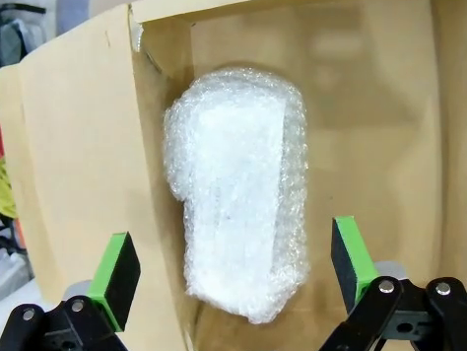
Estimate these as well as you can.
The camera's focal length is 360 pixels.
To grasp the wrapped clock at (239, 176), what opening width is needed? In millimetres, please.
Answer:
I'd estimate 75 millimetres.
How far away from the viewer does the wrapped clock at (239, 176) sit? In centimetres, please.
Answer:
I'd estimate 18.0 centimetres.
